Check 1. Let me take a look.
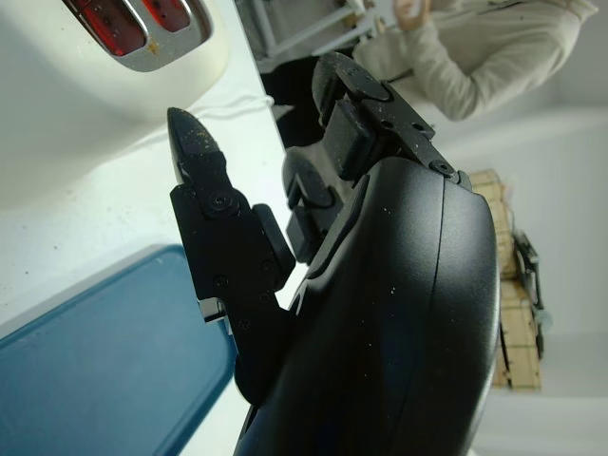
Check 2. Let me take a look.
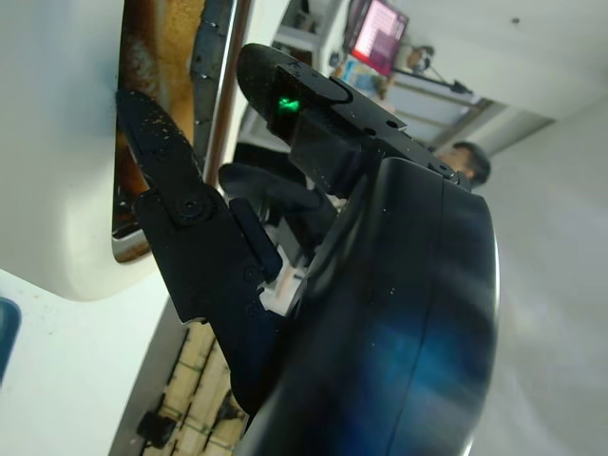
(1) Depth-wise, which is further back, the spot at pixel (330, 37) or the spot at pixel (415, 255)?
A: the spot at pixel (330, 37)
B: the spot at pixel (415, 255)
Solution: A
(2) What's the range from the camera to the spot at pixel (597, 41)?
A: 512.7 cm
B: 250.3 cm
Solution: B
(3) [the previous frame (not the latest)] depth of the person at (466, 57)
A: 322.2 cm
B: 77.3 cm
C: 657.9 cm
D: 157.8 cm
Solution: B
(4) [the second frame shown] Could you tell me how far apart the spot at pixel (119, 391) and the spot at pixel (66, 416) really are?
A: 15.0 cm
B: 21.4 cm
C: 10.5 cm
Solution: A
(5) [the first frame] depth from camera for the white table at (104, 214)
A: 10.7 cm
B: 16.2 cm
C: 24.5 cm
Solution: C
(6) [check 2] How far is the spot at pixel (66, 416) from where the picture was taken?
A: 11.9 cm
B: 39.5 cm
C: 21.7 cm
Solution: B
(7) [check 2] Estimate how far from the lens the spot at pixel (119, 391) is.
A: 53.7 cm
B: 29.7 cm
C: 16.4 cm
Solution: A
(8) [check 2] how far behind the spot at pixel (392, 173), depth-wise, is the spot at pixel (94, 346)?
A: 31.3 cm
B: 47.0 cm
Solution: A
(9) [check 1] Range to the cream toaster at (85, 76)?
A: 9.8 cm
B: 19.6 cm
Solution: A
